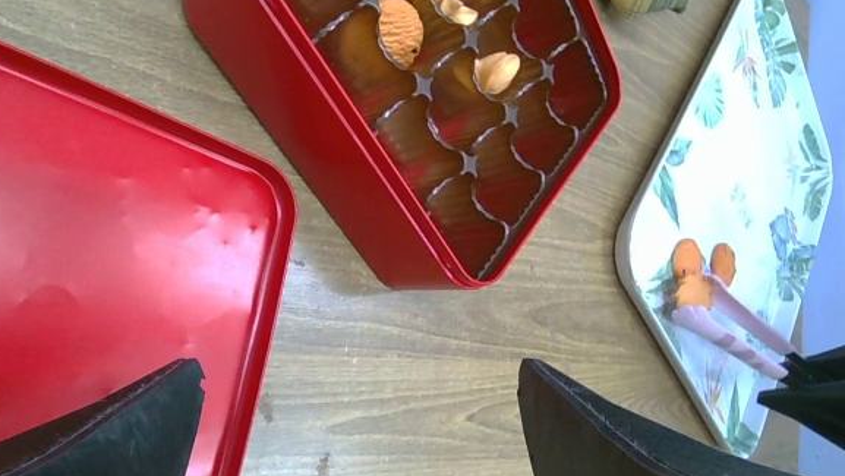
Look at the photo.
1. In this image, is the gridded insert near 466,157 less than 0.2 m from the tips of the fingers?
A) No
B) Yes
B) Yes
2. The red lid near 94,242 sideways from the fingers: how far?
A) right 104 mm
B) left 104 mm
B) left 104 mm
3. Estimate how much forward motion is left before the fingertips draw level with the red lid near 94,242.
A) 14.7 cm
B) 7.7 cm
B) 7.7 cm
